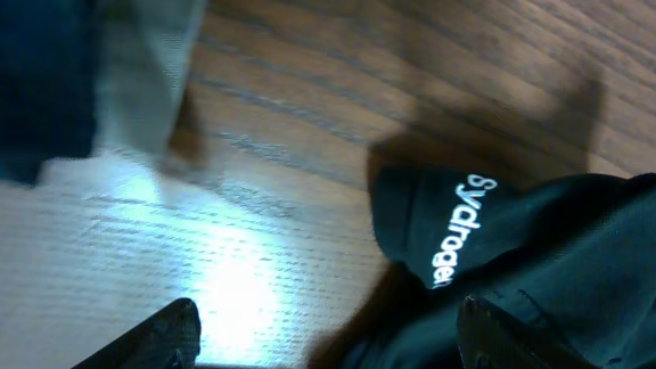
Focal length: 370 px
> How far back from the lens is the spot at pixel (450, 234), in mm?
129 millimeters
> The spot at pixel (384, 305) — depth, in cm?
16.9 centimeters
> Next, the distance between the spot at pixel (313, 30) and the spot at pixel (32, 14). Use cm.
7.4 centimeters
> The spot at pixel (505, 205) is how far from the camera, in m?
0.126 meters
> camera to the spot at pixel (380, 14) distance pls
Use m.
0.120 meters
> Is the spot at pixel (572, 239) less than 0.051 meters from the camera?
no
